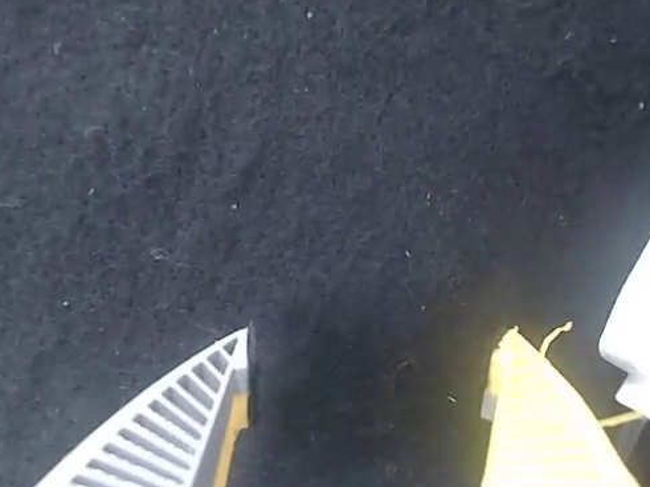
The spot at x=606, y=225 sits 6 in from the camera.
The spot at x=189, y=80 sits 5 in from the camera.
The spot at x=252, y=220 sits 5 in from the camera.
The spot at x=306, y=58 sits 6 in from the camera.
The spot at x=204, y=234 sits 5 in from the camera.
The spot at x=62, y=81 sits 5 in from the camera.
